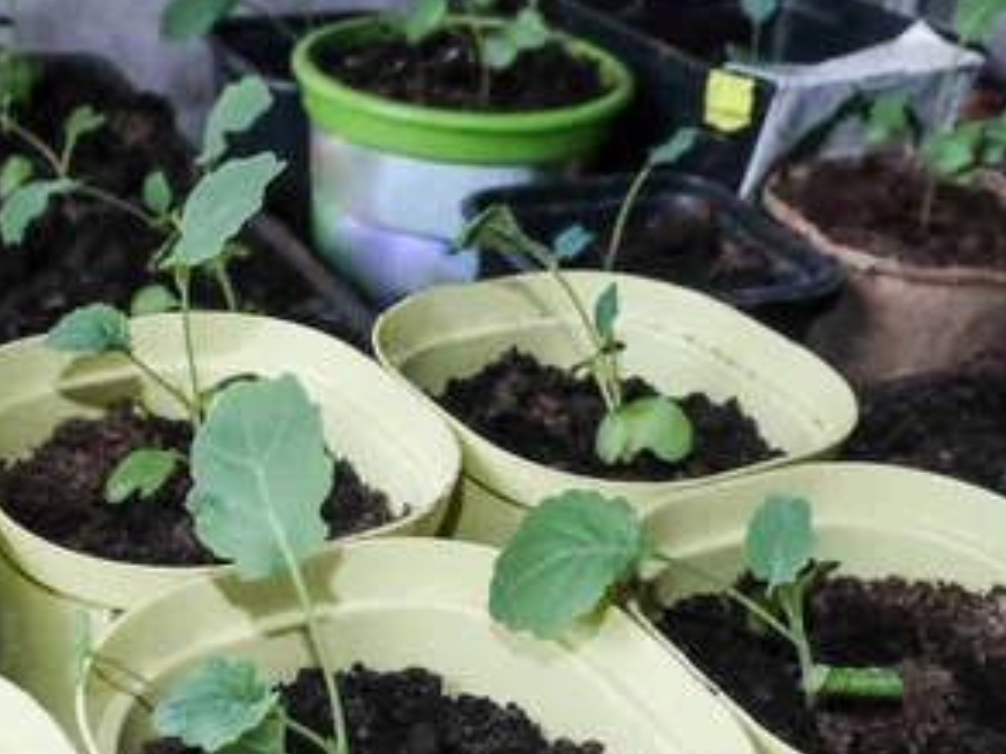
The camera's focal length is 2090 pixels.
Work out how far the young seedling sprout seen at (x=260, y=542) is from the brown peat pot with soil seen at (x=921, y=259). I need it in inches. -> 12 inches or so.
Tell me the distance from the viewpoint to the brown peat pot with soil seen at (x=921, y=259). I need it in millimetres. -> About 570 millimetres from the camera.
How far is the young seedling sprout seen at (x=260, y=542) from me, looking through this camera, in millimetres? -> Estimated at 352 millimetres.
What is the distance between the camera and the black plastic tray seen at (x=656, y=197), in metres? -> 0.57 metres, roughly.
